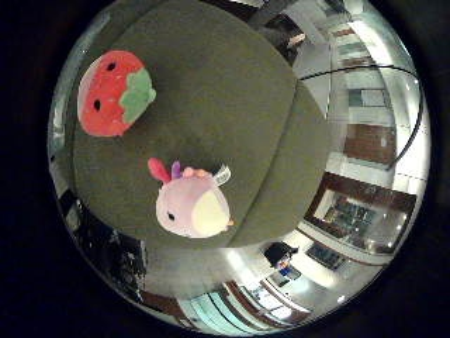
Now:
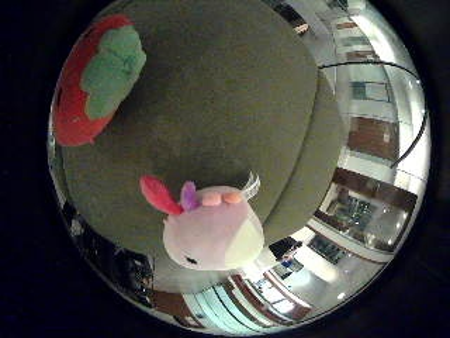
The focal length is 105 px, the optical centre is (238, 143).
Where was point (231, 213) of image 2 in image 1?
[199, 182]
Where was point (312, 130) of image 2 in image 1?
[288, 134]
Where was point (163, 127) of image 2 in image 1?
[164, 130]
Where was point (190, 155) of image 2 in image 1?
[181, 150]
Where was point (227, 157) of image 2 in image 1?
[207, 152]
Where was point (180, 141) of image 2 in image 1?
[175, 140]
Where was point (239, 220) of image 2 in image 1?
[205, 188]
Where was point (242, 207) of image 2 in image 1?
[207, 181]
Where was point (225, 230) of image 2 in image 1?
[194, 192]
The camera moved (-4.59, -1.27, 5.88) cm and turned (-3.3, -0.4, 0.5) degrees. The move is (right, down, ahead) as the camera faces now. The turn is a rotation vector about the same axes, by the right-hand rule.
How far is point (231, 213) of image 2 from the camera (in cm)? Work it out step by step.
Same point in image 1: (199, 182)
Lens distortion: too large to triangulate
Estimated depth ≈ 8.0 cm
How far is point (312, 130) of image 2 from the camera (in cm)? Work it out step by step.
Same point in image 1: (288, 134)
Lens distortion: too large to triangulate
Estimated depth ≈ 25.9 cm
